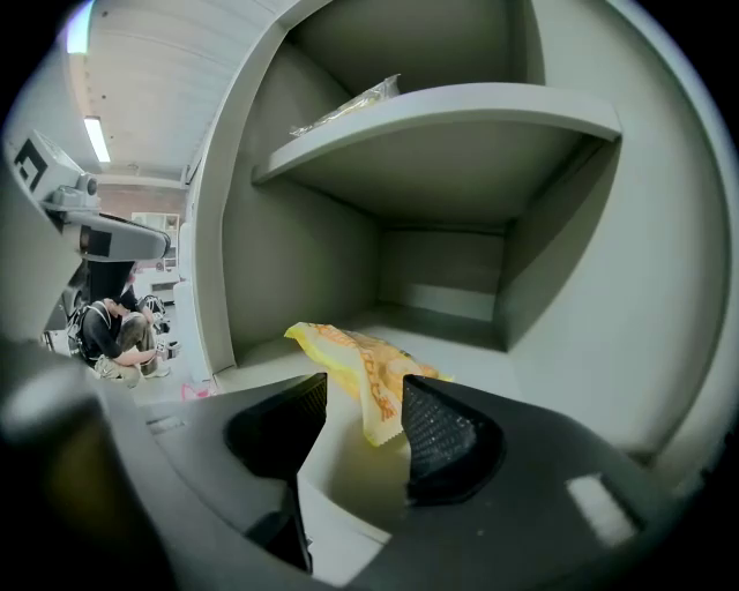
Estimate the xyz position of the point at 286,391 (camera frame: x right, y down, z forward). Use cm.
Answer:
(-3.4, 4.2, 6.3)

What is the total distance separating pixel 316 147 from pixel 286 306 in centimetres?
19.0

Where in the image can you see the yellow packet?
[359,361]

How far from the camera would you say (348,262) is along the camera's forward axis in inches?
13.19

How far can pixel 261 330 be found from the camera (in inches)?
7.64

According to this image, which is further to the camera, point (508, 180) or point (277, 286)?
point (277, 286)

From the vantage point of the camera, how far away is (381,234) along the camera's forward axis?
446mm

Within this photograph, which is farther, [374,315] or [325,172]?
[374,315]

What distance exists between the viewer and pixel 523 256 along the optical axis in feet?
0.66

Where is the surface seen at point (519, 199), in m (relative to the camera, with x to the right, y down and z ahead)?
(0.187, -0.115, 0.162)

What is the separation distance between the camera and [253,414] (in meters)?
0.04

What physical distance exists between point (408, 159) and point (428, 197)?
0.364 feet

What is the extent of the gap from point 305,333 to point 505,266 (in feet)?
1.22

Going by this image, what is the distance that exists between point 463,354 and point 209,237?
0.31m

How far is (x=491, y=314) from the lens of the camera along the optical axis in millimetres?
351

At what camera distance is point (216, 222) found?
0.11 m

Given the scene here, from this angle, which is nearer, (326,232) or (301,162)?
(301,162)

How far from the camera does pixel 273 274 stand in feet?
0.65
